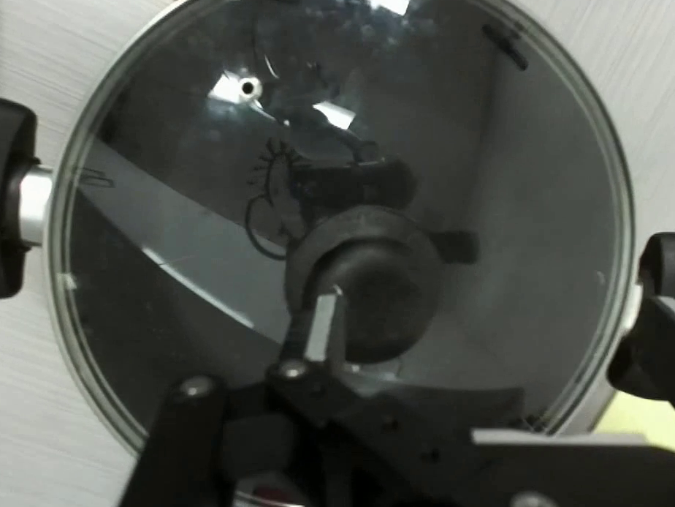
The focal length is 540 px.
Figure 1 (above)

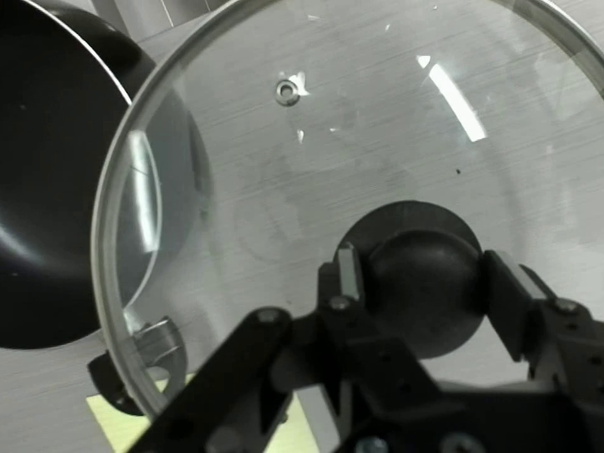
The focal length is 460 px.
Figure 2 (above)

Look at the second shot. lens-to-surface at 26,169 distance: 42 cm
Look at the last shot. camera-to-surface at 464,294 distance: 15 cm
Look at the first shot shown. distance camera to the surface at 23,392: 36 cm
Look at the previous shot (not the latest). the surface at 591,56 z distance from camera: 32 cm
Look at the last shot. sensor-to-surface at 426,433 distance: 7 cm
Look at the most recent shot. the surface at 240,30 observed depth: 20 cm
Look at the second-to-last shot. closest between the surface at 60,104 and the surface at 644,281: The surface at 644,281
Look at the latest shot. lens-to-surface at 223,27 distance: 20 cm
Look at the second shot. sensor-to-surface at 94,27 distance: 30 cm
